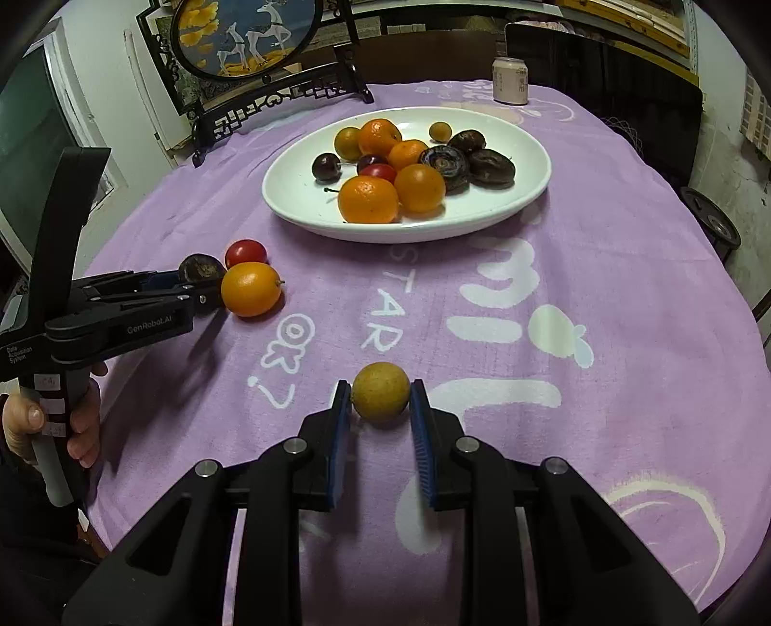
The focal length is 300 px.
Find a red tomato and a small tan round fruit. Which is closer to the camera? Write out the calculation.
Red tomato: at (247, 251), depth ≈ 19.2 cm
Small tan round fruit: at (381, 385), depth ≈ 10.8 cm
Compare the depths: 10.8 < 19.2
Answer: small tan round fruit
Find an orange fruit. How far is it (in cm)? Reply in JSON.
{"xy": [365, 199], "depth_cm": 17.6}
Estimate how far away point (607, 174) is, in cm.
21.8
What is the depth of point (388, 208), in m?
0.18
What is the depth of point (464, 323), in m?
0.15
